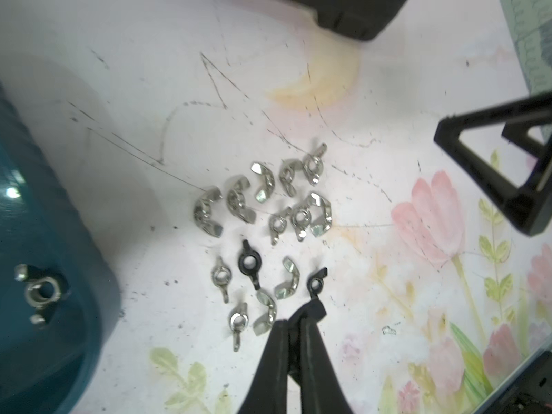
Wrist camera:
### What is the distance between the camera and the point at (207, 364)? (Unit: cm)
The point at (207, 364) sits about 20.0 cm away.

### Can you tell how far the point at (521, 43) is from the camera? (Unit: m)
It's roughly 0.319 m from the lens.

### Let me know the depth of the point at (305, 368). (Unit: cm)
7.2 cm.

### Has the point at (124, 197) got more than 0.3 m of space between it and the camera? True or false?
false

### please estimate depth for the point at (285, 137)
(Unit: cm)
About 22.6 cm from the camera.

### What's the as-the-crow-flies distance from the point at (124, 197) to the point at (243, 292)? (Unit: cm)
Roughly 12.0 cm.

